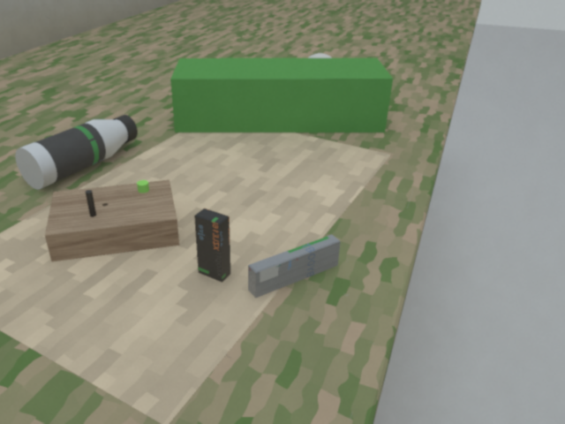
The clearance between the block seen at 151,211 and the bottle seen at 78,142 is 46 millimetres.
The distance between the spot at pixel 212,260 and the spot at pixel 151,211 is 77 millimetres.
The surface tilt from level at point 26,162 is 90°.
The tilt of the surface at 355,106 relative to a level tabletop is 90°.
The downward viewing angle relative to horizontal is 32°.
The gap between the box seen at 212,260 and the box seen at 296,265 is 21 millimetres.
